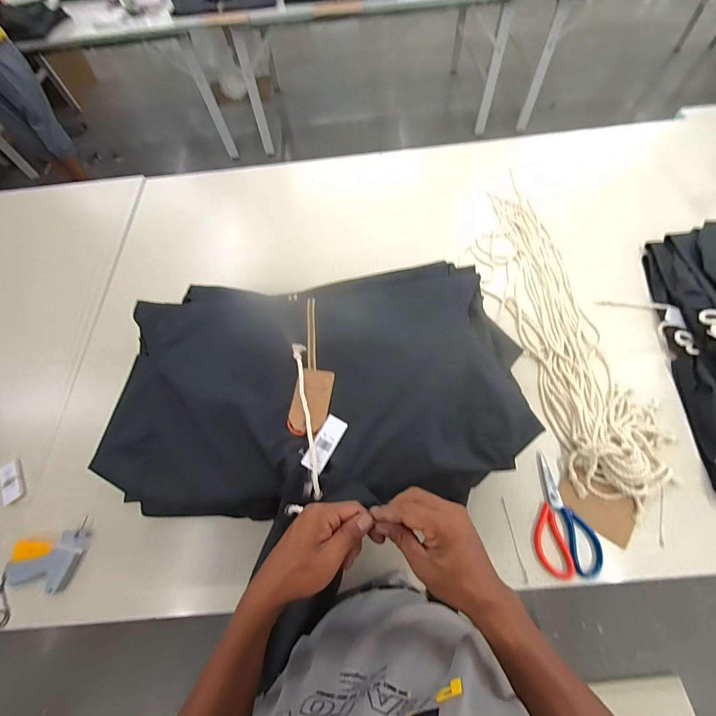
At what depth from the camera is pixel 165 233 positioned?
3.590 ft

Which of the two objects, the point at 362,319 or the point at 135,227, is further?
the point at 135,227

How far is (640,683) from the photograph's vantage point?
0.78m

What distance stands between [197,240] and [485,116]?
2.02 meters

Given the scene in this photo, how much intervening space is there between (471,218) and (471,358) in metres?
0.70

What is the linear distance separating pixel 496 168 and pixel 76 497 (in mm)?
1383

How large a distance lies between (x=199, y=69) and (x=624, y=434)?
2.56 meters

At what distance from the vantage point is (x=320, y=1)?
1616 millimetres

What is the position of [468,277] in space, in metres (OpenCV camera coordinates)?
(0.195, -0.142, 0.591)

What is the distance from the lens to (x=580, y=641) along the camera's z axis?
109.6 centimetres

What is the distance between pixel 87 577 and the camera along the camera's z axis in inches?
23.32

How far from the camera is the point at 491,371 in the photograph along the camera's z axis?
1.680ft

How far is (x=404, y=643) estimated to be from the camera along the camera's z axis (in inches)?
12.41

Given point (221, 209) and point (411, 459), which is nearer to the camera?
point (411, 459)

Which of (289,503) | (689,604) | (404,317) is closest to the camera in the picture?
(289,503)

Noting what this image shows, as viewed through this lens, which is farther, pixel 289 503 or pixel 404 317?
pixel 404 317

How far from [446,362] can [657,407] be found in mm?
480

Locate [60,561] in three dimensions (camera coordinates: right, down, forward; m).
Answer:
(-0.513, 0.351, 0.582)

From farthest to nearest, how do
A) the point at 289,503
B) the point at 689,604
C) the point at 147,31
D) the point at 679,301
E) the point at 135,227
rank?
the point at 147,31 > the point at 689,604 > the point at 135,227 > the point at 679,301 > the point at 289,503

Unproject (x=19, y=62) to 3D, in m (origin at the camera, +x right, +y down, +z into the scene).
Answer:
(-1.689, -1.472, 1.638)

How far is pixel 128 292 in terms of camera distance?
0.92 meters

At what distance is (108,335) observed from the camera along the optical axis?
0.83 metres

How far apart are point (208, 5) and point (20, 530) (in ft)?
7.67
